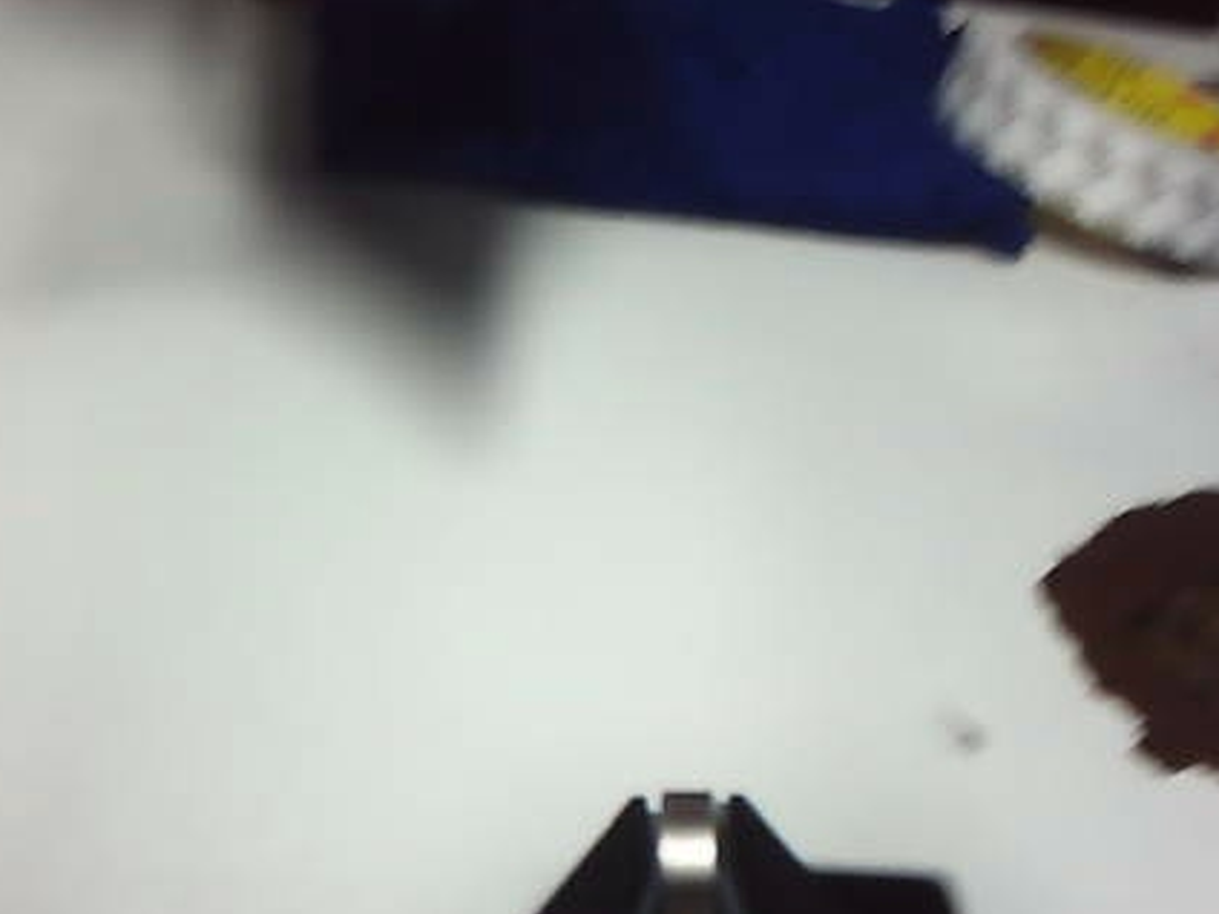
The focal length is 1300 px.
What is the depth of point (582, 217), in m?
0.345
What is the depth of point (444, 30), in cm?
42.2
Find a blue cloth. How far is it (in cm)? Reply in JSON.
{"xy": [536, 61], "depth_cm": 39.8}
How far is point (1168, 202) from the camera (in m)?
0.369
